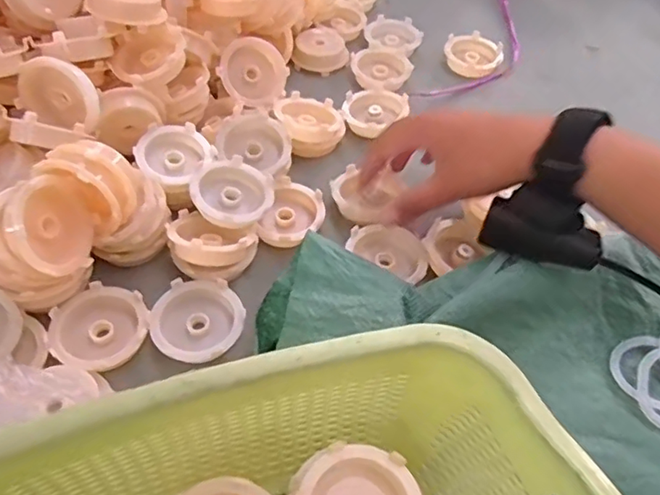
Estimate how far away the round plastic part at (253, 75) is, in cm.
50.1
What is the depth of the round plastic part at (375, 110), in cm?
51.3
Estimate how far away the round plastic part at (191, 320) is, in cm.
37.0
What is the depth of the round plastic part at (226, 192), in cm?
40.8
